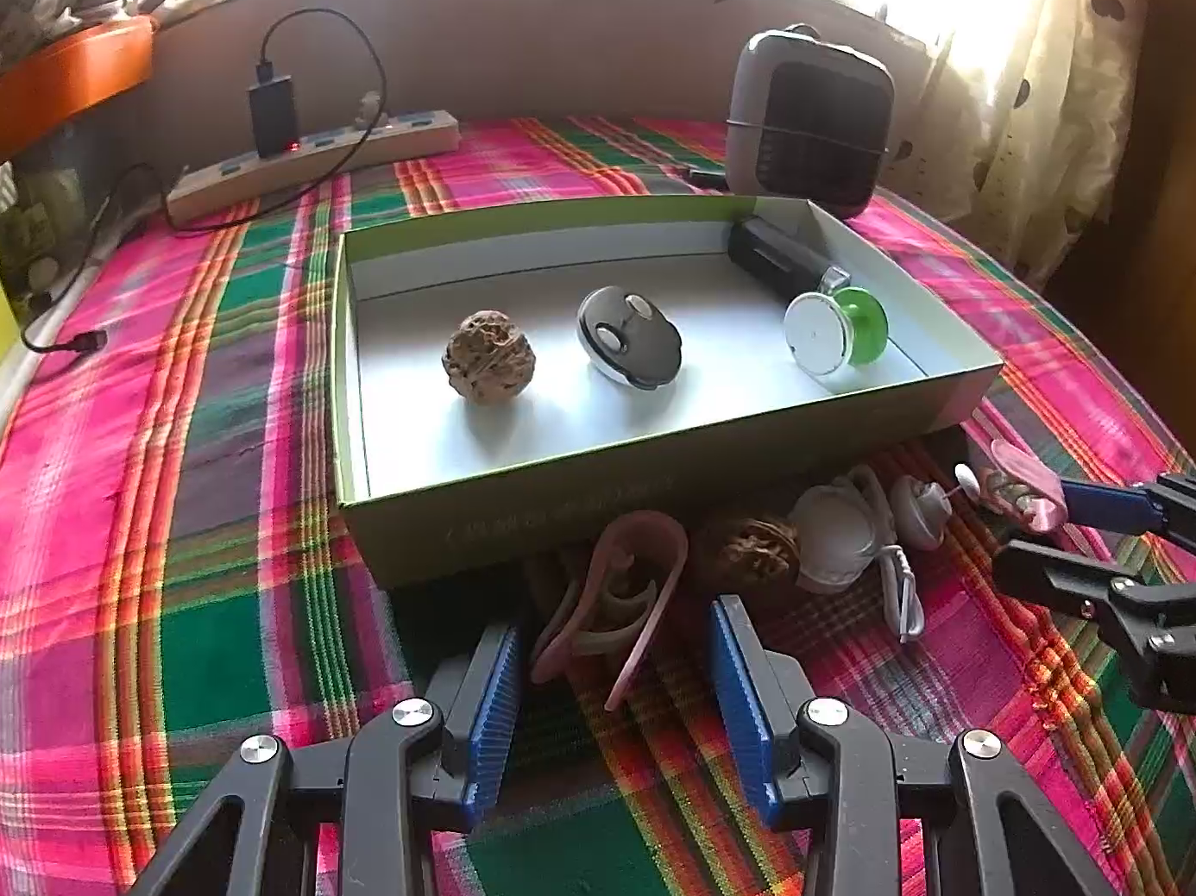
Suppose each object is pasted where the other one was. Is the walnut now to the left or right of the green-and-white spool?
Right
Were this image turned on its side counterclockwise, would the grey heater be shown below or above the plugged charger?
Above
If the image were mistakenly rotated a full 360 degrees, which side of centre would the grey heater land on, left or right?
Right
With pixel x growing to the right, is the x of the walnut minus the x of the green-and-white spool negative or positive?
Negative
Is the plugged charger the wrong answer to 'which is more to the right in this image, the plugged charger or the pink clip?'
Yes
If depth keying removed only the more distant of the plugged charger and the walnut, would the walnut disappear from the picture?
No
